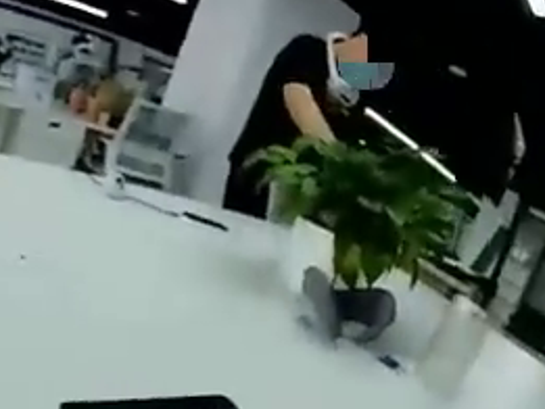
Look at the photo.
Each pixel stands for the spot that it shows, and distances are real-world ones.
| pixel column 15, row 351–pixel column 387, row 259 distance | 56 cm |
| measured depth of pixel column 15, row 351 | 29 cm |
| estimated depth of pixel column 216, row 15 | 342 cm |
| pixel column 159, row 63 depth | 587 cm |
| closest to lens, pixel column 387, row 259 or pixel column 13, row 38 | pixel column 387, row 259 |
| pixel column 234, row 213 range from camera | 132 cm |
